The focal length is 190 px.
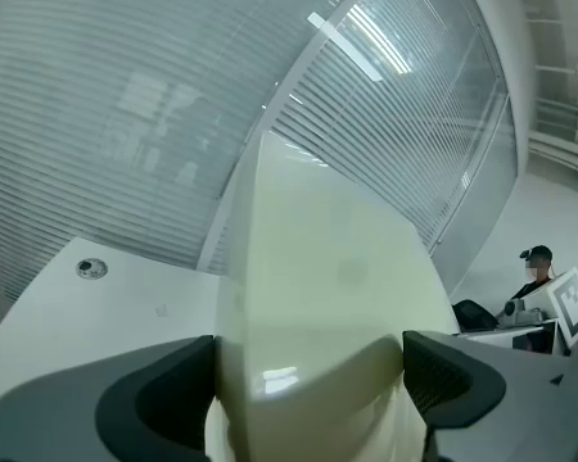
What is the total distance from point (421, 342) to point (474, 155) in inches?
49.93

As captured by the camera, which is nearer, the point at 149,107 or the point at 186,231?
the point at 149,107

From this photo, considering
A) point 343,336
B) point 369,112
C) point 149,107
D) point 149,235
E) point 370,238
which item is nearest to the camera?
point 343,336

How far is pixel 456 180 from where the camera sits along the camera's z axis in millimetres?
778

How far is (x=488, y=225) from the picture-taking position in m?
1.22

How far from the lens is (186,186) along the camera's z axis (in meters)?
0.43

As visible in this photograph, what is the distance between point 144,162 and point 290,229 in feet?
1.48

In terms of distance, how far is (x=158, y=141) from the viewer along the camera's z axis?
36.9 centimetres

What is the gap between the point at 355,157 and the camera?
550mm

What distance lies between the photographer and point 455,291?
1.46m

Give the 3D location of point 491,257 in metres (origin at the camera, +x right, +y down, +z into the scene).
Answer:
(1.934, 0.225, 1.281)

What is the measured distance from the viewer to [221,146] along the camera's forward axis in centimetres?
42.4

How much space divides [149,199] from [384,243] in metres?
0.50

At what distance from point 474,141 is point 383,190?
0.72 metres

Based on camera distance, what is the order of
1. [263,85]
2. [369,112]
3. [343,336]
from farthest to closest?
[369,112] → [263,85] → [343,336]

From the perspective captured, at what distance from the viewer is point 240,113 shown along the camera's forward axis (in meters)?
0.41

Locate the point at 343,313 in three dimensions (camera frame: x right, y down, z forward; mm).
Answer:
(26, 40, 86)

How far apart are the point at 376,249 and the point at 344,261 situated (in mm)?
31

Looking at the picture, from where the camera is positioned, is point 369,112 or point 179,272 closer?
point 179,272

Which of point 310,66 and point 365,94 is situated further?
point 365,94

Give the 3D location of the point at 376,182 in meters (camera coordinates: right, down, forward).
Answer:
(0.298, -0.169, 0.616)

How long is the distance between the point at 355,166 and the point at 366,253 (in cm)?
52.4

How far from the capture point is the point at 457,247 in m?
1.08
